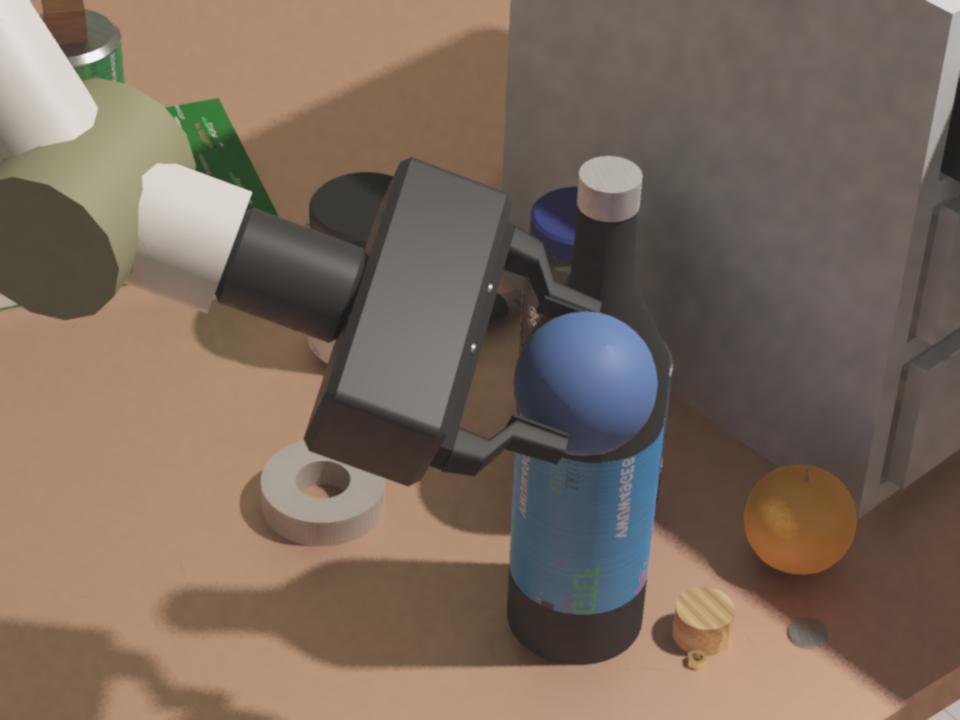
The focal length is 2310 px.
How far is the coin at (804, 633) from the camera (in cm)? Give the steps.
Actual size ~ 2.2 cm
Edge pixels: (788, 633), (828, 633)
Apparent size = 828 - 788 = 40 px
Depth = focal length * actual size / apparent size = 2310 * 2.2 / 40 = 127.0 cm
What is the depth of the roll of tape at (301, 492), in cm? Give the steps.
Actual size ~ 7.3 cm
Edge pixels: (262, 474), (374, 526)
Apparent size = sqrt((374 - 262)**2 + (526 - 474)**2) = 123 px
Depth = focal length * actual size / apparent size = 2310 * 7.3 / 123 = 137.1 cm
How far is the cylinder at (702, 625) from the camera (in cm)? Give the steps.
Actual size ~ 3.6 cm
Edge pixels: (699, 649), (708, 587)
Apparent size = sqrt((708 - 699)**2 + (649 - 587)**2) = 63 px
Depth = focal length * actual size / apparent size = 2310 * 3.6 / 63 = 132.0 cm
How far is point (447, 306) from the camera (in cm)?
102.4
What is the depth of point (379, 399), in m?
0.989
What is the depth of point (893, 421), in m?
1.335
